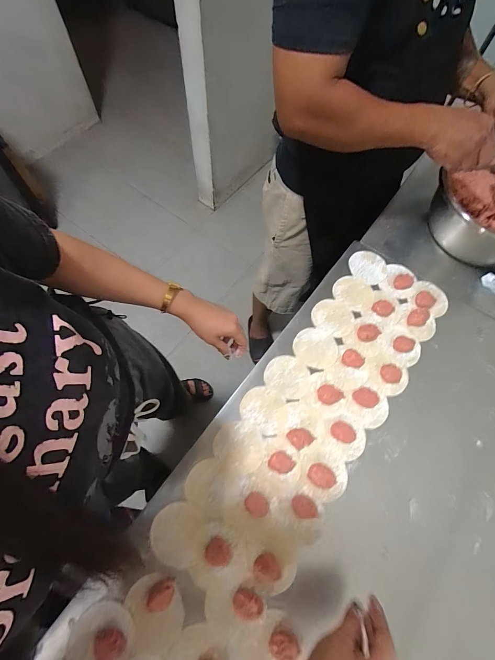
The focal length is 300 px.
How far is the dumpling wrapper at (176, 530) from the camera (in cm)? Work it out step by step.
Edge pixels: (178, 501), (178, 569)
Real size ≈ 10.3 cm
Size in pixels = 569 − 501 = 68 px
Distance = focal length × real size / size in pixels = 300 × 10.3 / 68 = 45.4 cm
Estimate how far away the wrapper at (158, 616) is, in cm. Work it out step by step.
Edge pixels: (154, 573), (154, 659)
Real size ≈ 11.9 cm
Size in pixels = 659 − 573 = 86 px
Distance = focal length × real size / size in pixels = 300 × 11.9 / 86 = 41.5 cm
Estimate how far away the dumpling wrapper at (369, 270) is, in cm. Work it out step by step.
Edge pixels: (348, 267), (386, 267)
Real size ≈ 8.4 cm
Size in pixels = 386 − 348 = 38 px
Distance = focal length × real size / size in pixels = 300 × 8.4 / 38 = 66.3 cm
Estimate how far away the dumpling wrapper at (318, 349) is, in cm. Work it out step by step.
Edge pixels: (292, 349), (338, 349)
Real size ≈ 9.1 cm
Size in pixels = 338 − 292 = 46 px
Distance = focal length × real size / size in pixels = 300 × 9.1 / 46 = 59.3 cm
